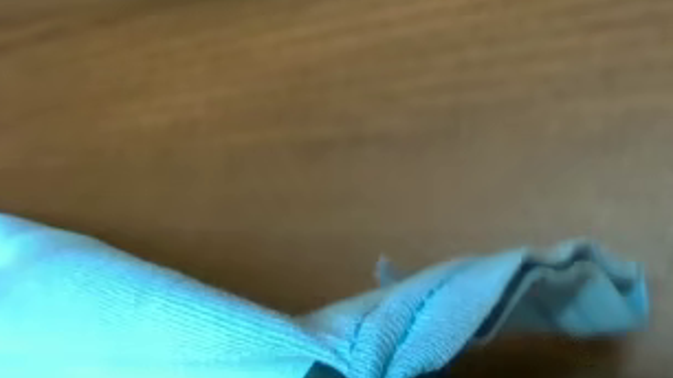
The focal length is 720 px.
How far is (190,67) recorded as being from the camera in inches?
13.04

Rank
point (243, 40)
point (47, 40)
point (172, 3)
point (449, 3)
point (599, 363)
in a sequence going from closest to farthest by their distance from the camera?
point (599, 363), point (449, 3), point (243, 40), point (172, 3), point (47, 40)

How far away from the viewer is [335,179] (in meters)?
0.285

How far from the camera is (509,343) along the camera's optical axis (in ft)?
0.786

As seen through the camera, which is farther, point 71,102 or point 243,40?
point 71,102

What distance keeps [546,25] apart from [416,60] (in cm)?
5.3

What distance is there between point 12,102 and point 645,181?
307mm

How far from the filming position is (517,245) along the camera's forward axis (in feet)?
0.813

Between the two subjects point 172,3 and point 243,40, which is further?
point 172,3

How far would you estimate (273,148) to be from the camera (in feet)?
0.986

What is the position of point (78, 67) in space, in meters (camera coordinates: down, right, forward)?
(-0.062, -0.129, 0.361)

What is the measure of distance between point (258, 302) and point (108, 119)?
4.90 inches

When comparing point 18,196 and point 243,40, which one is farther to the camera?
point 18,196

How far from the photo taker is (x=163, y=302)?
29.5 cm

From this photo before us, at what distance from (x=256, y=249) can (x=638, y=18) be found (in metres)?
0.171

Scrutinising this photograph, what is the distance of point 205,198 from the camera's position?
1.007ft

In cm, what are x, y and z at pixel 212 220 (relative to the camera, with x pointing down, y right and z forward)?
(1.3, -5.1, 30.2)

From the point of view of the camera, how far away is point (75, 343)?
310mm

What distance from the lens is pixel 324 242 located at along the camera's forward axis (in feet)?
0.915

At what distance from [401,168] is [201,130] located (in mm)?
97

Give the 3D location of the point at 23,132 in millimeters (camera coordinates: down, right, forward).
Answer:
(-29, -156, 364)

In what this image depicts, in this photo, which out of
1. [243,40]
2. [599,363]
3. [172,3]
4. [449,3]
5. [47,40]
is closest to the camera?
[599,363]
